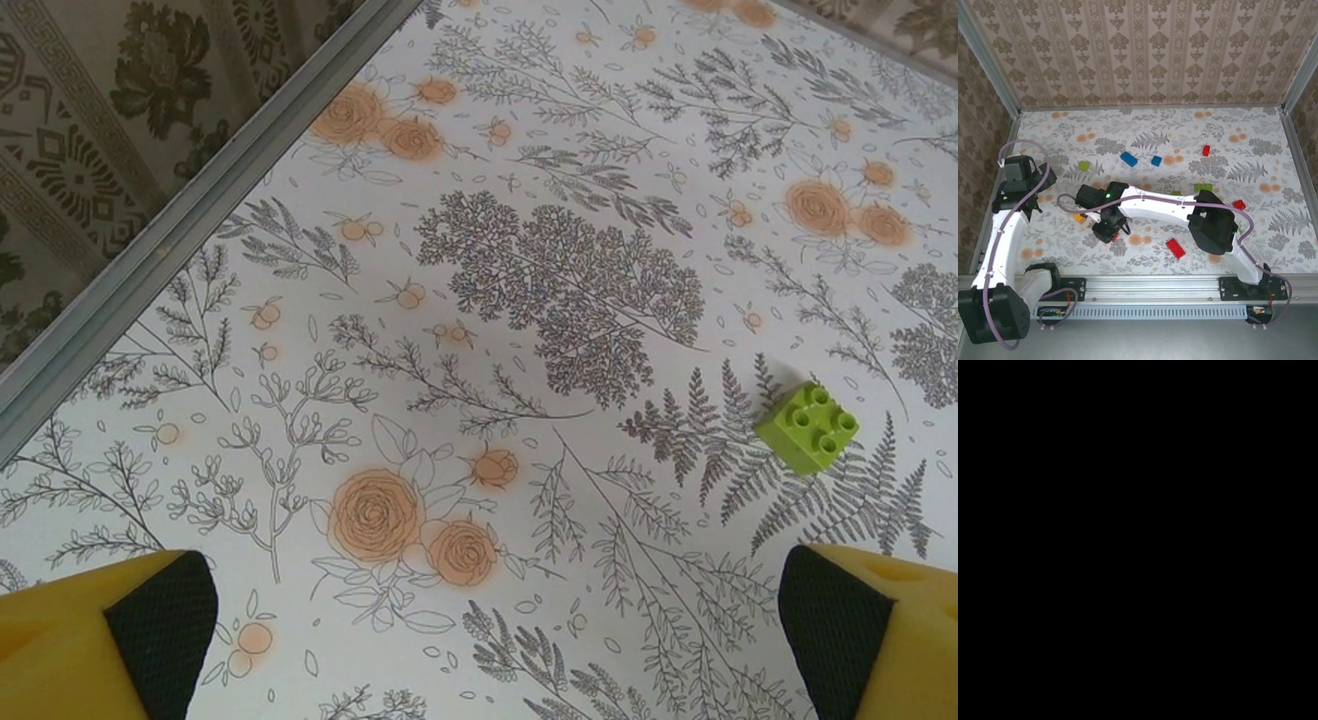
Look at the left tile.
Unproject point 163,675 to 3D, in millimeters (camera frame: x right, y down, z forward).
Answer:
(-45, 44, 81)

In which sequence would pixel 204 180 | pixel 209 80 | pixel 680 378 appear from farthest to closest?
pixel 204 180 → pixel 209 80 → pixel 680 378

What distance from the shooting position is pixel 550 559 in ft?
0.832

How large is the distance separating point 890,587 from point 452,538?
0.196 metres

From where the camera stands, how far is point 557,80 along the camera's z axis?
35.6 centimetres

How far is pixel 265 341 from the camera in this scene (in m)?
0.274

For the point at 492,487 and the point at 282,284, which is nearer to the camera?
the point at 492,487

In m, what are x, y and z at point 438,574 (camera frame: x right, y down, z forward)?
(-0.020, 0.090, 0.246)

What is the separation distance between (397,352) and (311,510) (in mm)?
81

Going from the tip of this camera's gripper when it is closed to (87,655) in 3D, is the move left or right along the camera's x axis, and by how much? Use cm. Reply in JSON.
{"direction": "left", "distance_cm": 4.8}

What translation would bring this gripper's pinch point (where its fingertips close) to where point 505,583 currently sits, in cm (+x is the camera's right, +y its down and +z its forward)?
(0.7, 6.1, 15.4)

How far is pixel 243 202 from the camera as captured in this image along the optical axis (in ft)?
0.980

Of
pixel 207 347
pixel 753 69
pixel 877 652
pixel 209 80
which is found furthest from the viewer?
pixel 753 69

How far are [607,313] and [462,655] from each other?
173 mm

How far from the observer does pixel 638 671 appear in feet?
0.792

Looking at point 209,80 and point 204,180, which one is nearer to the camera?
point 209,80

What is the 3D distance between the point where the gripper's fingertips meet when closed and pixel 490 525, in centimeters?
16.6

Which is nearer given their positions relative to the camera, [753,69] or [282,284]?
[282,284]

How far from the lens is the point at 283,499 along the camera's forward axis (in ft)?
0.819

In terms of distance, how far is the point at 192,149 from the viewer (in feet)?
1.134

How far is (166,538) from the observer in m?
0.239

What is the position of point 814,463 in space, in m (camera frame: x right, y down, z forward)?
(0.152, 0.047, 0.266)

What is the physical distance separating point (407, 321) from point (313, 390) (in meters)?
0.056

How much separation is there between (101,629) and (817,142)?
424mm

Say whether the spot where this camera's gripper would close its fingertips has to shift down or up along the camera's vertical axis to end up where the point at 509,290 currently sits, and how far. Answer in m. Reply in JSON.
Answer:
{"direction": "up", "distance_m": 0.070}

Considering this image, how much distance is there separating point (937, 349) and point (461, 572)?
0.286 m

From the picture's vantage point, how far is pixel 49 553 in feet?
0.759
